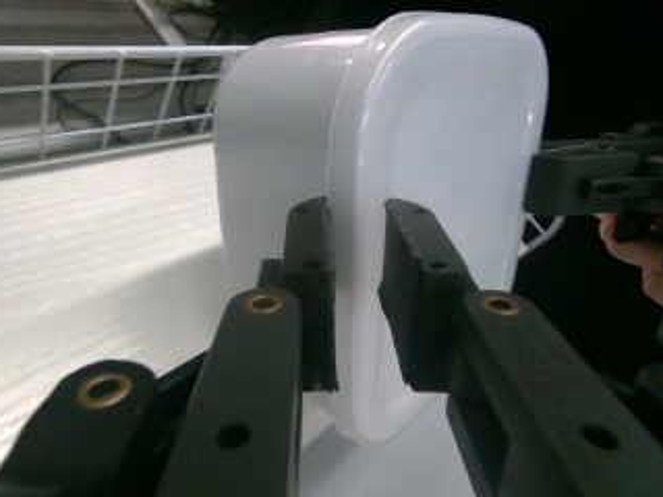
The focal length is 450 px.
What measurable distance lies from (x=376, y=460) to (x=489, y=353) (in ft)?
1.244

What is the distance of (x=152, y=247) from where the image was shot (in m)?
0.400

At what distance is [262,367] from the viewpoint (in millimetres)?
60

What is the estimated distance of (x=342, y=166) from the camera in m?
0.118

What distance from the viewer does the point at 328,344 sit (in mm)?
84

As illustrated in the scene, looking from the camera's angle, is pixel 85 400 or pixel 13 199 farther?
pixel 13 199

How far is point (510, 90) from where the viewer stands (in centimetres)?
17.6

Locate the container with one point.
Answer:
(386, 156)

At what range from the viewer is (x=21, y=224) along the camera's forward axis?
0.358m

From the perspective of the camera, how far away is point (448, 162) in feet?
0.561

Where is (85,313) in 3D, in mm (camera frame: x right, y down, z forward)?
(-187, 50, 337)

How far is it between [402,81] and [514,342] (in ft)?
0.270

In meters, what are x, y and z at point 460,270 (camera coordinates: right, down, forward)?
(0.023, 0.004, 0.079)

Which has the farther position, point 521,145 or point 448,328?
point 521,145

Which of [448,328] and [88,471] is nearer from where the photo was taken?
[88,471]

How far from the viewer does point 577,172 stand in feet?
0.610

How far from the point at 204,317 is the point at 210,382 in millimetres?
340

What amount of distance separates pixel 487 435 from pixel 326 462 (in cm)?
34.3
